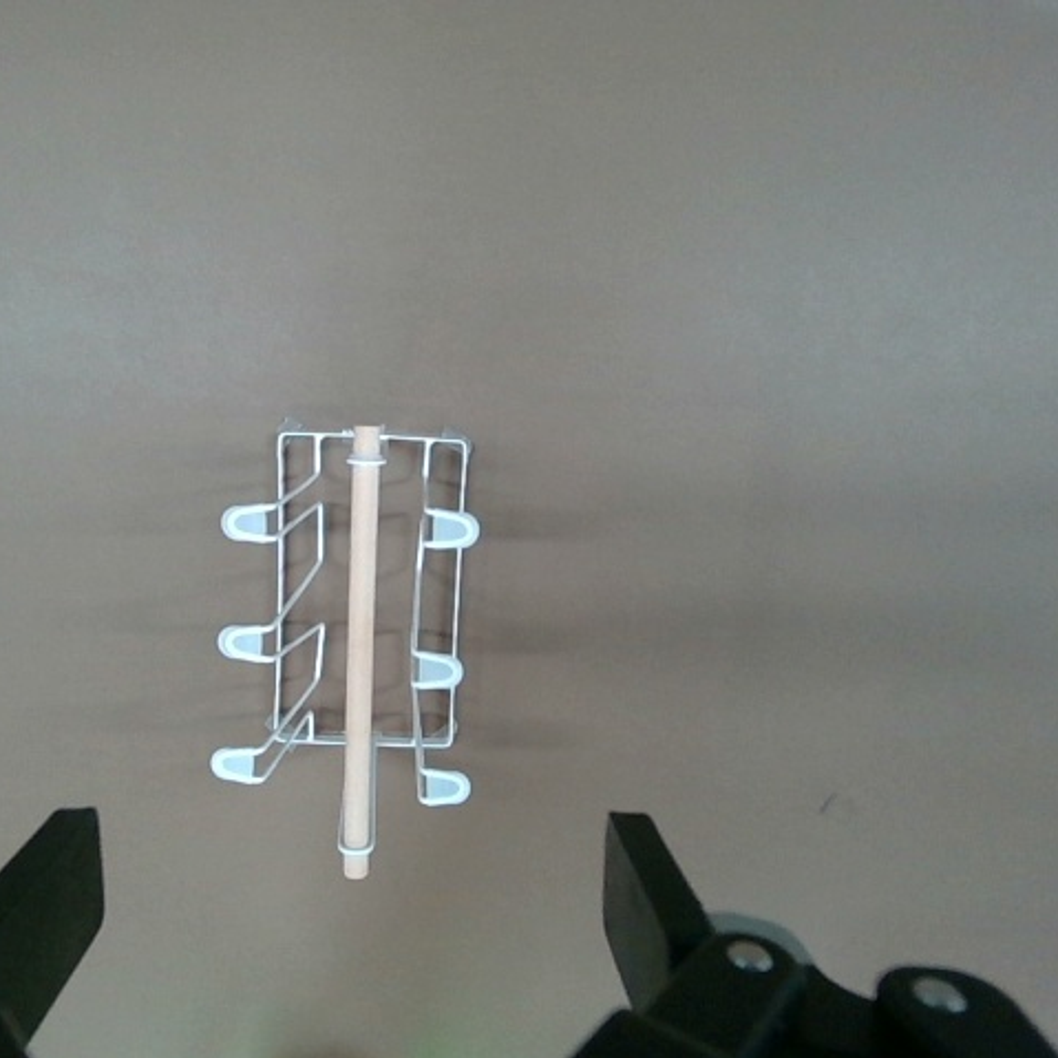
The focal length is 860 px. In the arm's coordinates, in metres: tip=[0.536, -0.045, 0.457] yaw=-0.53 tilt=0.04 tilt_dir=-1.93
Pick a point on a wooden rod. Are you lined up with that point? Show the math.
Wooden rod: pixel (367, 458)
Where the gripper would land: (388, 543)
Gap right in the image ≈ -0.006 m
Gap up in the image ≈ 0.067 m
Image right, in the arm's axes = (cos(yaw), sin(yaw)) = (cos(-0.53), sin(-0.53)) = (0.863, -0.506)
Image up, in the arm's axes = (-sin(yaw), cos(yaw)) = (0.506, 0.863)
Move = gap right × image right + gap up × image up = -0.006 × (0.863, -0.506) + 0.067 × (0.506, 0.863) = (0.029, 0.061) m
Target = tip + move = (0.536, -0.045) + (0.029, 0.061) = (0.565, 0.016) m
Length of the move = √(0.029² + 0.061²) = 0.068 m
Lined up (within 0.02 m)? 0.068 ≥ 0.02, so no
